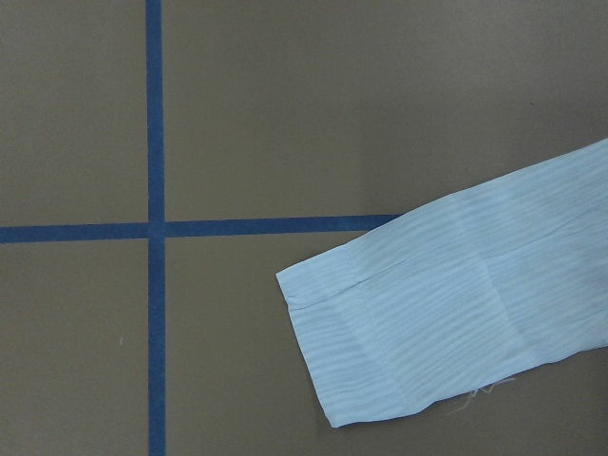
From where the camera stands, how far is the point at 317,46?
29.4cm

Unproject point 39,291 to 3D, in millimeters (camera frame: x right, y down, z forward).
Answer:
(-157, 36, 261)

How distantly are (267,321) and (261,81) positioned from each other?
15.4 centimetres

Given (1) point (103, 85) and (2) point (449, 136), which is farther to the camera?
(2) point (449, 136)

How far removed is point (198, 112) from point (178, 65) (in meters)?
0.03

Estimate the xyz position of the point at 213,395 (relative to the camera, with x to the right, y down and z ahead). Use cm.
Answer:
(-5.5, 9.9, 26.5)

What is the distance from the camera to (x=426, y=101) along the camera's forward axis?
298 millimetres

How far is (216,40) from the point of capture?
11.30 inches

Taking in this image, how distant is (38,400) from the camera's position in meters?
0.26

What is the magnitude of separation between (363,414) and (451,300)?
0.295 ft

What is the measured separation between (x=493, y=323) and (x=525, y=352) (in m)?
0.03

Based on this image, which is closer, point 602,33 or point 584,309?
point 584,309

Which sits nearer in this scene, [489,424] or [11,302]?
[11,302]

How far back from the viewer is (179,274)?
10.63 inches

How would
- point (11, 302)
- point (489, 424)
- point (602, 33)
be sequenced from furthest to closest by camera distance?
point (602, 33), point (489, 424), point (11, 302)

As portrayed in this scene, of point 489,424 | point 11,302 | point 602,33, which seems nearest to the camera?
point 11,302

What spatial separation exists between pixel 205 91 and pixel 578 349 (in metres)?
0.29

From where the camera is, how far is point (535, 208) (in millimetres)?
296

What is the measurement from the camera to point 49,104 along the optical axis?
272mm

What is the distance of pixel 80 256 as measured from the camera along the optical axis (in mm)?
265

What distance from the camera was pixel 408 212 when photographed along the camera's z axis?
0.29 m

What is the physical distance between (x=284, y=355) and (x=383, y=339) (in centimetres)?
6.2

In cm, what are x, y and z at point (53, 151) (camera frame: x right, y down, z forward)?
(-15.3, -4.8, 27.0)
